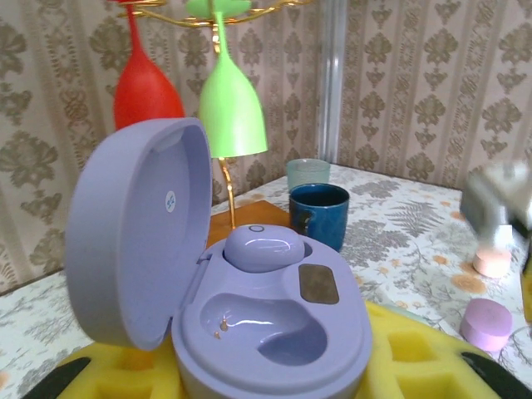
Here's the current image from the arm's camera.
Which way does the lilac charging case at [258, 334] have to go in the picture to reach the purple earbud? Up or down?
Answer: Up.
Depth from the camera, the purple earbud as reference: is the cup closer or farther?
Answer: Farther.
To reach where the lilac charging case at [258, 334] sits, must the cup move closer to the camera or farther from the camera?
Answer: Closer.
